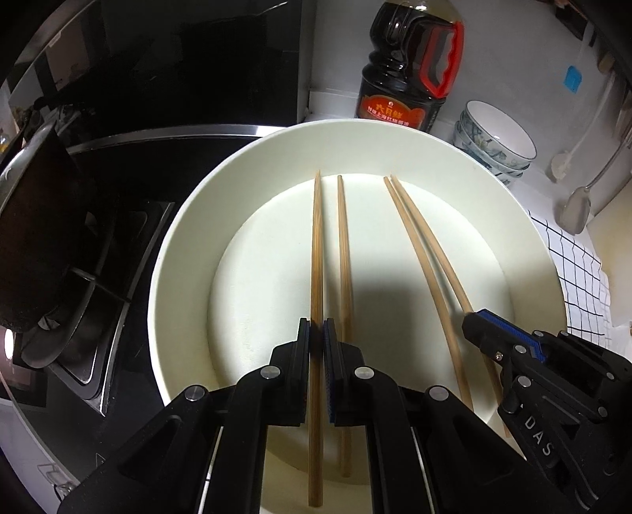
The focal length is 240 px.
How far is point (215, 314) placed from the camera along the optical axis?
0.15 m

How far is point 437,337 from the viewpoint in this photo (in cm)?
15.8

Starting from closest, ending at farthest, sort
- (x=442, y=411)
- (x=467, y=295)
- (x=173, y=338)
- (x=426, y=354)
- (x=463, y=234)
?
(x=442, y=411)
(x=173, y=338)
(x=426, y=354)
(x=467, y=295)
(x=463, y=234)

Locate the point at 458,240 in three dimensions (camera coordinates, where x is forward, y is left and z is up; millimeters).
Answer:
(200, -134, 23)

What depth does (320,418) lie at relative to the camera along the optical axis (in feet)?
0.40

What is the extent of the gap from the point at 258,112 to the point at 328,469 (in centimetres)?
36.6

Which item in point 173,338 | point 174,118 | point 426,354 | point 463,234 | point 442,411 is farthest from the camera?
point 174,118

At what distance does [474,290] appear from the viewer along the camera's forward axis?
179 mm

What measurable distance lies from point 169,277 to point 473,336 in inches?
7.15

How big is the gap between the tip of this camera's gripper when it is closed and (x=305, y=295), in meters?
0.04

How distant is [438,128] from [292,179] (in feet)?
0.84

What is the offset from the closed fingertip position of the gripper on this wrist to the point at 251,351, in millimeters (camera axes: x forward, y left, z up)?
(15, 41, -21)

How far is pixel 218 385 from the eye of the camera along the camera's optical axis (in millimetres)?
131

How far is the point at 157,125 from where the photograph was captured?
277 mm

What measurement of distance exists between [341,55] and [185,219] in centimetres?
30.4

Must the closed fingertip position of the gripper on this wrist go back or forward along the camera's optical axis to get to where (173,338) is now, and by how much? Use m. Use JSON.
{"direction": "back", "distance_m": 0.023}

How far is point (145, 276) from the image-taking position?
0.19m

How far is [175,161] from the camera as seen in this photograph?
25.9cm

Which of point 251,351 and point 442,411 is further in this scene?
point 251,351

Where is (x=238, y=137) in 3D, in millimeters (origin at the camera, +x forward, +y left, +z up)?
(282, 105, 171)

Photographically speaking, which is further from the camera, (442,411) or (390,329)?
(390,329)

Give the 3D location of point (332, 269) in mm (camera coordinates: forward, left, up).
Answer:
(177, -12, -4)

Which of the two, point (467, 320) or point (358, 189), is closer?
point (467, 320)

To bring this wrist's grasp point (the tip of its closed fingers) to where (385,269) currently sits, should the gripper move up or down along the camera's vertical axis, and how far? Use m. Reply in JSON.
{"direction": "up", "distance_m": 0.031}

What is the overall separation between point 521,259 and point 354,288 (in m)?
0.16

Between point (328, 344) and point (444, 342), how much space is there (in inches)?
4.38

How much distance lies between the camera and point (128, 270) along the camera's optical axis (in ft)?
0.60
